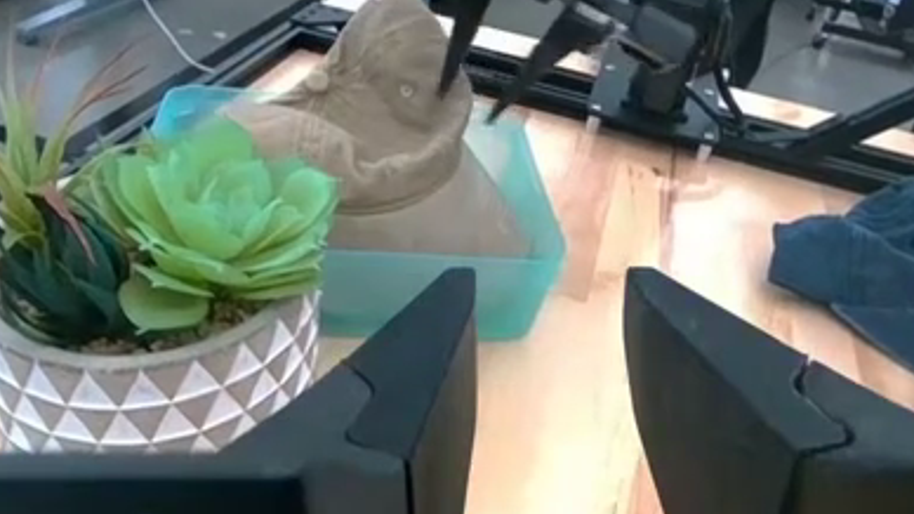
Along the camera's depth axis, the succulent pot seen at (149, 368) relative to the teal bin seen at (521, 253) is closer.
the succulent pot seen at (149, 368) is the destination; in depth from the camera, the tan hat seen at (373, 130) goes closer
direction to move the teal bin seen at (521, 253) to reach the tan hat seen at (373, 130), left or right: left
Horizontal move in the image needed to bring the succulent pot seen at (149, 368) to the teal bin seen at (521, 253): right.
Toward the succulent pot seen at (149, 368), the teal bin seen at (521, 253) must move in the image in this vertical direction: down.
